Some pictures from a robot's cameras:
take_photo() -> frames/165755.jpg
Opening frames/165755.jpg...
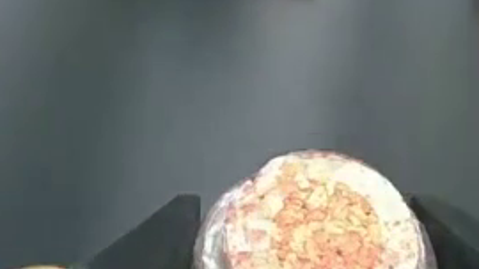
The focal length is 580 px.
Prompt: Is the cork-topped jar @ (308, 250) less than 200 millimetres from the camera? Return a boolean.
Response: True

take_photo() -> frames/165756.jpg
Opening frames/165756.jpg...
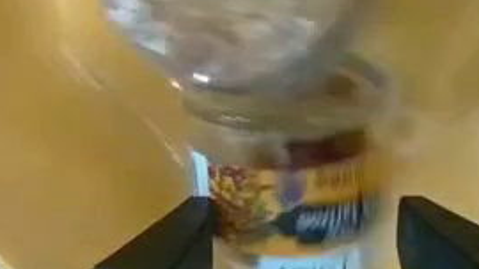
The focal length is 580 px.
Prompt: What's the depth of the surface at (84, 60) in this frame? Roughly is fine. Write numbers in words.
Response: One hundred forty-nine millimetres

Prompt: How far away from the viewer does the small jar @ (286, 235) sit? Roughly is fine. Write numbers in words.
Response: One hundred nine millimetres

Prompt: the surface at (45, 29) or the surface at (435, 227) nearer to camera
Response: The surface at (435, 227)

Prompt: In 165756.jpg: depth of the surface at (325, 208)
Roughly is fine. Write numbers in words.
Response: One hundred eight millimetres

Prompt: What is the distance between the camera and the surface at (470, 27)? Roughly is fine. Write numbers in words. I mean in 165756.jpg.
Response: One hundred twenty-five millimetres

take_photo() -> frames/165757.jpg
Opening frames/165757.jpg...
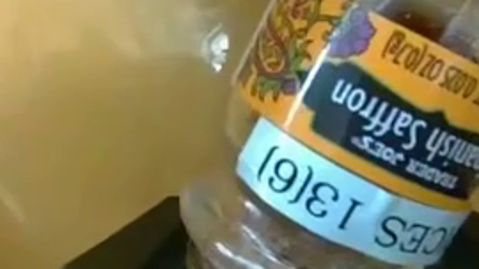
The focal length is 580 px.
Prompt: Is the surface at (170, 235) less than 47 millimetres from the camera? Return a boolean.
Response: False

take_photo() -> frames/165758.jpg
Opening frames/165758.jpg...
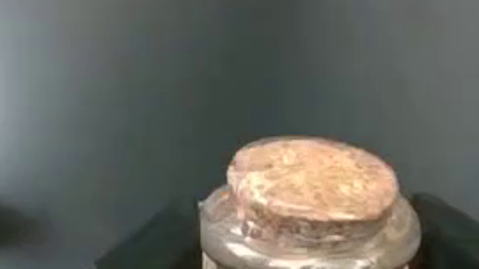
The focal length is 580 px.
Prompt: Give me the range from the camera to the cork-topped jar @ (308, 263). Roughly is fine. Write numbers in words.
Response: Eighty-eight millimetres

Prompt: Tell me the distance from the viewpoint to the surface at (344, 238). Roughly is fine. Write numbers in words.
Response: Ninety-one millimetres

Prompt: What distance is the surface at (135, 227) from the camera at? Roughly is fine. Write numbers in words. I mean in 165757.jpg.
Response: Ninety millimetres

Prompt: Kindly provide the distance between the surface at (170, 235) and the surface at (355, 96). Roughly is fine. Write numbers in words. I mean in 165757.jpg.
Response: Thirty-six millimetres

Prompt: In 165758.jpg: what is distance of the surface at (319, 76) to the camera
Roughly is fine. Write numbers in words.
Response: Two hundred sixty-two millimetres

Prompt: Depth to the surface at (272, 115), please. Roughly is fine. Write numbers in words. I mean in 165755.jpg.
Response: Three hundred twenty-six millimetres

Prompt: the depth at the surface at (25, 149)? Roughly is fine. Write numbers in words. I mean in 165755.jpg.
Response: Three hundred fifteen millimetres

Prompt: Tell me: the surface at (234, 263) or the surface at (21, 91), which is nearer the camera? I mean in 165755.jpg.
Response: The surface at (234, 263)

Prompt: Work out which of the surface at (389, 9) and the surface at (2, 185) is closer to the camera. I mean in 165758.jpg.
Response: The surface at (389, 9)

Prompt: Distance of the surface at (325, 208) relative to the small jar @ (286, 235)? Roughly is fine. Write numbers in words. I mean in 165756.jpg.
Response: Nine millimetres

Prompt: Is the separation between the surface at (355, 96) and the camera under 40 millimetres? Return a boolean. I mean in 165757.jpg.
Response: False

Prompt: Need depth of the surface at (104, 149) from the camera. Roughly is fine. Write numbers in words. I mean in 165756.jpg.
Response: One hundred forty-seven millimetres

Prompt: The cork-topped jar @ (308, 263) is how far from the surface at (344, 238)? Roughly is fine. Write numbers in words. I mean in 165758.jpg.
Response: Eight millimetres

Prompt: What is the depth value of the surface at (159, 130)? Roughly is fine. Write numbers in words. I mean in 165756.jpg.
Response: One hundred fifty-five millimetres

